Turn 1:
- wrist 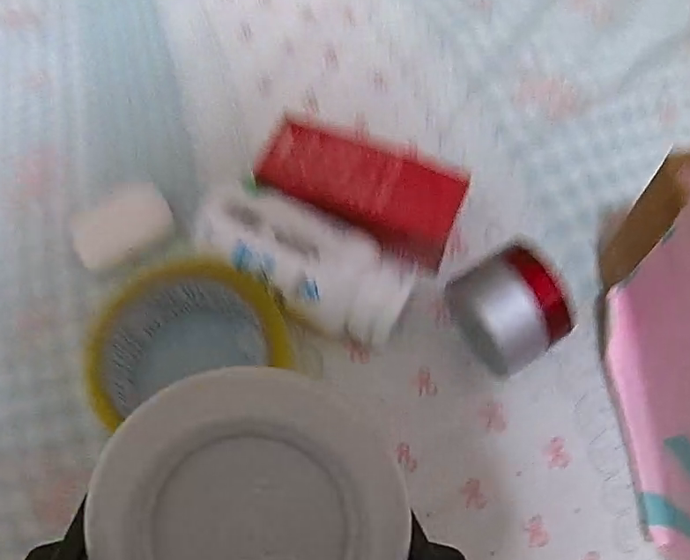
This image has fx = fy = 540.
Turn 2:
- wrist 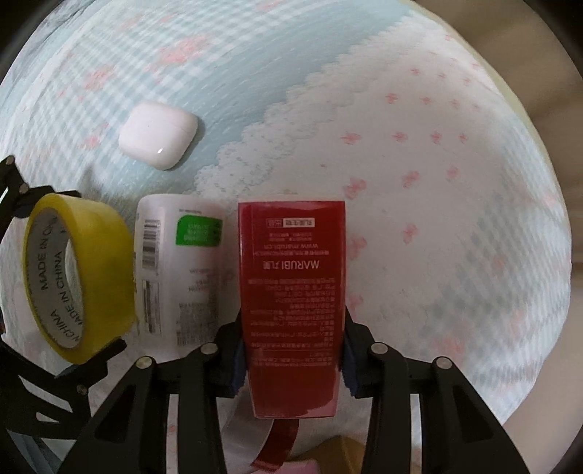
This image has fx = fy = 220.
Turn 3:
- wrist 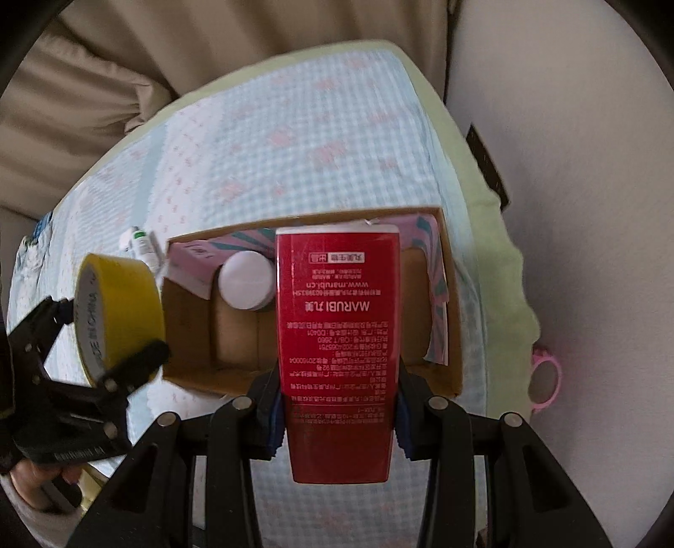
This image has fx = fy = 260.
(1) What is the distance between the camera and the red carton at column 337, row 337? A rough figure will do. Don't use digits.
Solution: nine centimetres
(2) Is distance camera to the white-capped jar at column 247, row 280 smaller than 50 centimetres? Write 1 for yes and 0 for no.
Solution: 1
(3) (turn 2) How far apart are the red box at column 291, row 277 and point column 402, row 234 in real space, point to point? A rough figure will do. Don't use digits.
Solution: ten centimetres
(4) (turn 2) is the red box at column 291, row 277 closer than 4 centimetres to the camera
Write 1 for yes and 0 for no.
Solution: 0
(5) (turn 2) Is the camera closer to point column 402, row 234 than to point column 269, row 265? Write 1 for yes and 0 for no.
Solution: 0
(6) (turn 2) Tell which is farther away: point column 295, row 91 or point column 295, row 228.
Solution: point column 295, row 91
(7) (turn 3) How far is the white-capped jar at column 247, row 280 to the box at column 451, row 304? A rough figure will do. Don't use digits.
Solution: twenty-two centimetres
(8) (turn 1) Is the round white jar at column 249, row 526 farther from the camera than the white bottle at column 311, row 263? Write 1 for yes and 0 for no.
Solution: 0
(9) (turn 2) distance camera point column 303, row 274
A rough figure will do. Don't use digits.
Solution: eight centimetres
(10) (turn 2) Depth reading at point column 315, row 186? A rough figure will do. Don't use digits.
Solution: fourteen centimetres
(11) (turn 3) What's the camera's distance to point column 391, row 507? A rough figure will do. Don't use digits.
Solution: twenty-five centimetres
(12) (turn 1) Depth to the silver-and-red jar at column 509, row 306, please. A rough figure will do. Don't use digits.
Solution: twenty-four centimetres
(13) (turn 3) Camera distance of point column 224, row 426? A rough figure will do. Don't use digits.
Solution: six centimetres
